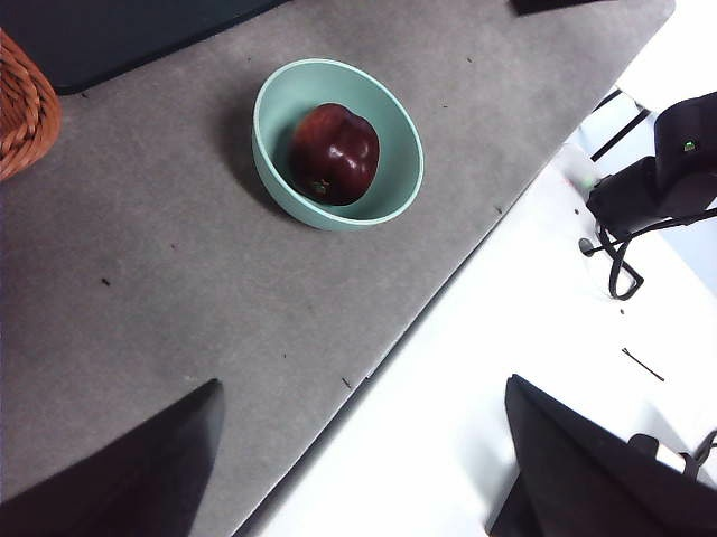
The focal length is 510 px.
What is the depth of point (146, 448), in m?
0.089
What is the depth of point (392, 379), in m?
0.356
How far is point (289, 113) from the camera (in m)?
0.362
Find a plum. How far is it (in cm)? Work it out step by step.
Location: (333, 154)
Edge pixels: (293, 130), (372, 181)
Size in the image = √((372 − 293)² + (181 − 130)²) = 94 px
Physical size ≈ 6.3 cm
Distance from the camera = focal length × physical size ÷ size in the image = 510 × 6.3 ÷ 94 = 34.2 cm
